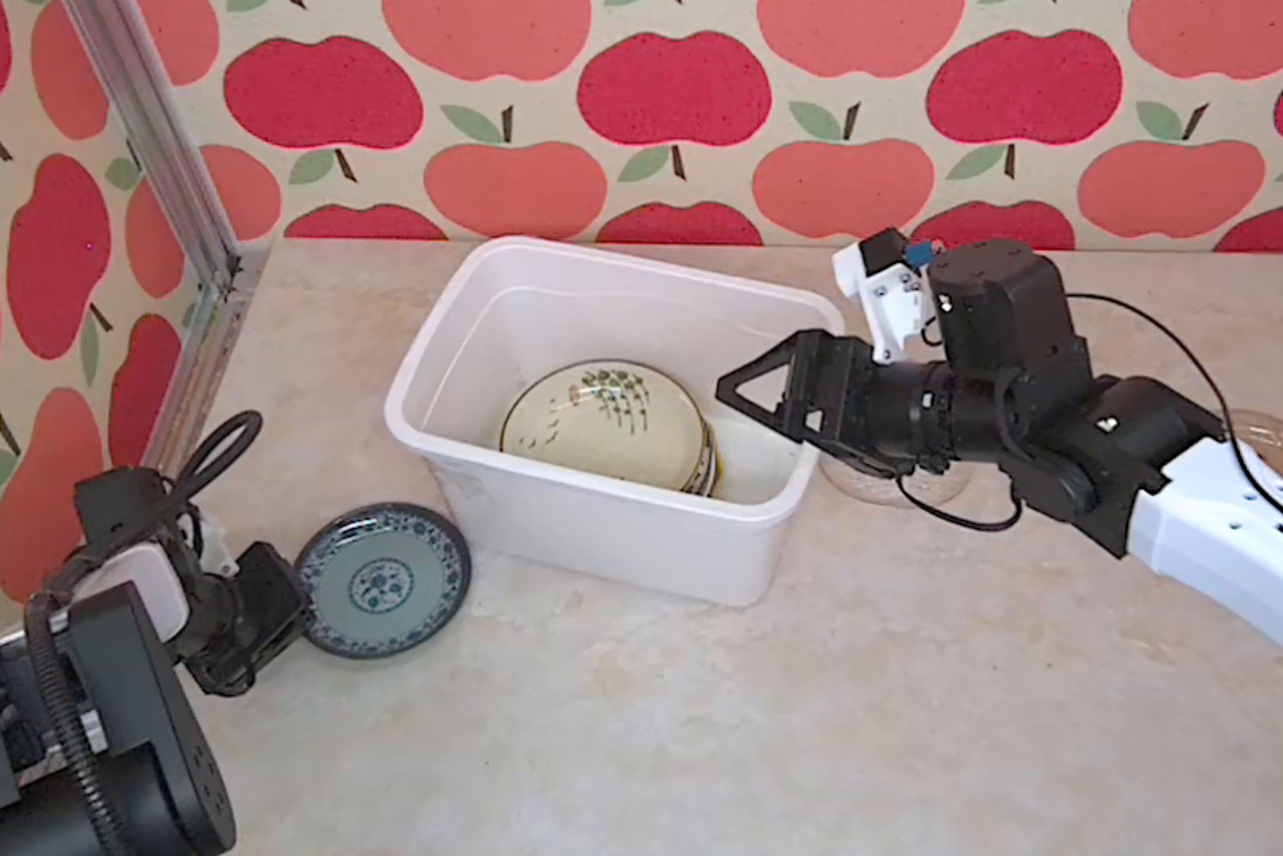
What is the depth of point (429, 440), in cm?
87.4
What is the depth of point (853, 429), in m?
0.68
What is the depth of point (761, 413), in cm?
70.3
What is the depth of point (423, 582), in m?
0.99
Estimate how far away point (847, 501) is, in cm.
104.5
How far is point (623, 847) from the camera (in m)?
0.86
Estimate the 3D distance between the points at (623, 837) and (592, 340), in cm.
43.7
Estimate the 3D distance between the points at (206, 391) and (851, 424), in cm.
75.2
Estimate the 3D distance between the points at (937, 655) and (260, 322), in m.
0.74
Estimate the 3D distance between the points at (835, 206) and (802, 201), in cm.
3.6
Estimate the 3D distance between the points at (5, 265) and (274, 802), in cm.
46.6
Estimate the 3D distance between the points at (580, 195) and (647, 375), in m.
0.26
